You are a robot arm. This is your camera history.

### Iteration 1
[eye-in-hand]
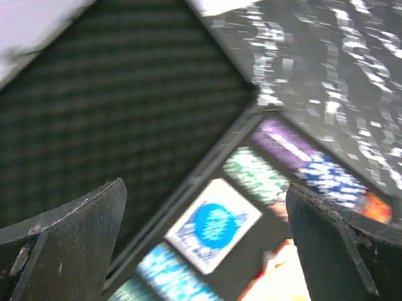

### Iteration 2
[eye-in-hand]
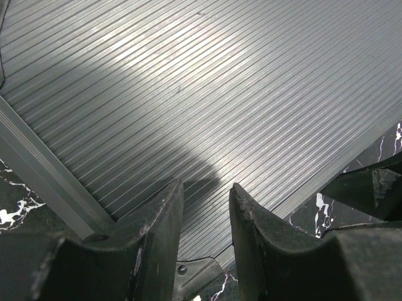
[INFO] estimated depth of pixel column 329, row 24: 0.160 m
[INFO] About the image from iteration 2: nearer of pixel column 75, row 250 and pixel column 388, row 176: pixel column 75, row 250
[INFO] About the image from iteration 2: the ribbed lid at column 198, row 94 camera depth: 0.142 m
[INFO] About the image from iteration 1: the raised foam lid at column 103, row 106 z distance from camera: 0.294 m
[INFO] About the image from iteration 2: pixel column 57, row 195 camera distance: 0.131 m
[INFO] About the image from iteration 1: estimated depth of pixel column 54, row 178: 0.292 m
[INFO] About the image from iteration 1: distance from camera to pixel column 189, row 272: 0.306 m
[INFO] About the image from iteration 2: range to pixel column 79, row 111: 0.125 m
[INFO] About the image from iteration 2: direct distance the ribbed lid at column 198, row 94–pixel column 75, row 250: 0.113 m
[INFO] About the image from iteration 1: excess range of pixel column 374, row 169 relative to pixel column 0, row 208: 0.088 m
